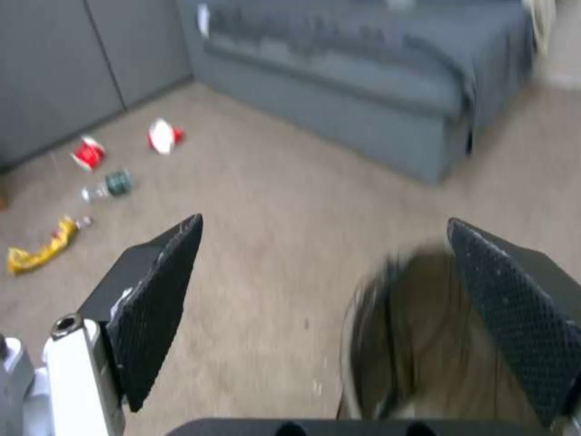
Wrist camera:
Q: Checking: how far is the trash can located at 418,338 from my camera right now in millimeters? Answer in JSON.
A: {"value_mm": 426}
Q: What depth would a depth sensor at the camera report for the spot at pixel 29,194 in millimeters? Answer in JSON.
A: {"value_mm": 1118}
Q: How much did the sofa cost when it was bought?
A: I can't tell what the sofa cost from a photo.
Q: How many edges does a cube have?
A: A cube has 12 edges.
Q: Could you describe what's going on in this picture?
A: Between two dark gripper fingers, a blurry view shows a beige floor with a few small colourful items scattered at the left, a grey-blue sofa at the back and an open brownish container in the foreground.
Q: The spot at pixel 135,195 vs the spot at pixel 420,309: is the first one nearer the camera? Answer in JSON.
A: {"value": false}
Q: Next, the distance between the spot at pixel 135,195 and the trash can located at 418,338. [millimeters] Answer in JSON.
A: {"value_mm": 934}
